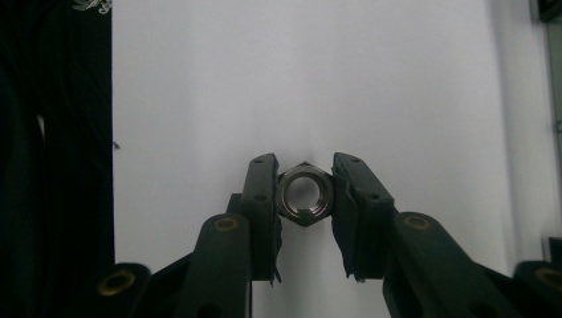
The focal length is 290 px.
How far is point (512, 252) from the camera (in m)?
0.121
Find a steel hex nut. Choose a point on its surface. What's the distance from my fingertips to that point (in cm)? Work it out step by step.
Where the fingertips would meet: pixel (303, 175), depth ≈ 11.2 cm
Steel hex nut: pixel (305, 188), depth ≈ 10.0 cm
Ahead = object depth − fingertip depth = 10.0 − 11.2 = -1.2 cm
Right of the fingertips ≈ 0.0 cm
Down from the fingertips ≈ 0.4 cm
Straight-line distance = √(ahead² + right² + down²) = √((-1.2)² + 0.0² + 0.4²) = 1.3 cm
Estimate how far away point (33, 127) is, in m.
0.123
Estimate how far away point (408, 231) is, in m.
0.066
